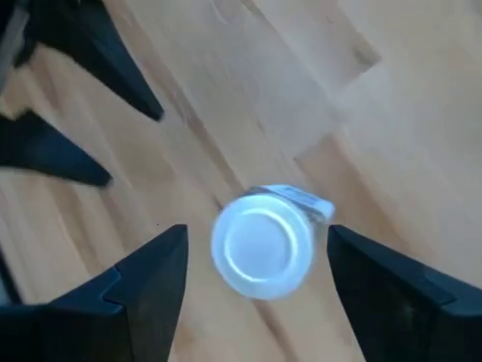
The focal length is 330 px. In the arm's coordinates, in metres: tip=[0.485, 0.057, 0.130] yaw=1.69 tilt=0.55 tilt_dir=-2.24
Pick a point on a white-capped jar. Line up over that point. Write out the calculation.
White-capped jar: at (270, 224)
Where the gripper would land: (281, 228)
Offset right in the picture ≈ -0.004 m
Offset up in the picture ≈ 0.001 m
Picture right, in the arm's axes = (cos(yaw), sin(yaw)) = (cos(1.69), sin(1.69)) = (-0.119, 0.993)
Picture up, in the arm's axes = (-sin(yaw), cos(yaw)) = (-0.993, -0.119)
Move = offset right · picture right + offset up · picture up = -0.004 · (-0.119, 0.993) + 0.001 · (-0.993, -0.119) = (-0.001, -0.004) m
Goal = tip + move = (0.485, 0.057) + (-0.001, -0.004) = (0.484, 0.053) m
Length of the move = √((-0.001)² + (-0.004)²) = 0.004 m
Already lined up (within 0.02 m)? 0.004 < 0.02, so yes
